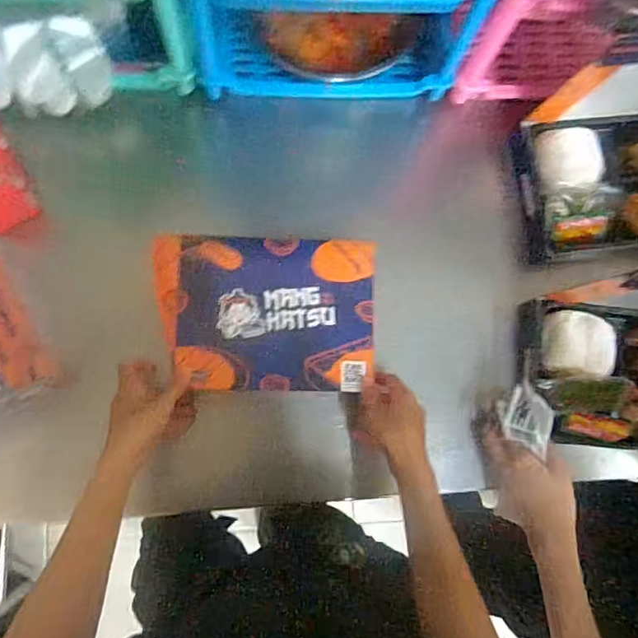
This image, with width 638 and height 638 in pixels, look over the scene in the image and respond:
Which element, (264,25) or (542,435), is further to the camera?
(264,25)

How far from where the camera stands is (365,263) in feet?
1.870

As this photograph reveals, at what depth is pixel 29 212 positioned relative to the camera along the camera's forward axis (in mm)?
589

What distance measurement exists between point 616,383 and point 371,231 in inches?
16.97

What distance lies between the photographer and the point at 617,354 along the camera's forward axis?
1.925 feet

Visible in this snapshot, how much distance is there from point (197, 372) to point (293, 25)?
43.2cm

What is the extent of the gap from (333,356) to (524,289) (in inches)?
11.20

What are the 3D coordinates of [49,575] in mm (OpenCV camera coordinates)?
(-211, 202, 377)

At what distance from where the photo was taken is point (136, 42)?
59.4 cm

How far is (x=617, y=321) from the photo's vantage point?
588 mm

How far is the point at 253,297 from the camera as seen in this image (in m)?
0.551

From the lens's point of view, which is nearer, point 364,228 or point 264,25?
point 264,25

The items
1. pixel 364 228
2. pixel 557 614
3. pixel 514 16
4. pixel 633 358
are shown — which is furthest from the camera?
pixel 364 228

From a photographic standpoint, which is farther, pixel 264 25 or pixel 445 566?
pixel 264 25

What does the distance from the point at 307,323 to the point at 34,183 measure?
35.6 centimetres

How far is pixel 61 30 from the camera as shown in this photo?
1.831ft

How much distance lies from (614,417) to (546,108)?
37.2 cm

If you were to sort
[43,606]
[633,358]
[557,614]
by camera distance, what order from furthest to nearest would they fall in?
[633,358], [557,614], [43,606]

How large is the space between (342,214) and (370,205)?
0.053 meters

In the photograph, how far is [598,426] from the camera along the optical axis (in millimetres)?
576

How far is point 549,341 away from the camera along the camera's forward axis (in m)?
0.580

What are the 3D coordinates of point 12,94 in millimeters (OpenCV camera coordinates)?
(-334, -241, 561)

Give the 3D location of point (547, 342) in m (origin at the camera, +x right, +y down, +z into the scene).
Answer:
(0.264, 0.031, 0.581)
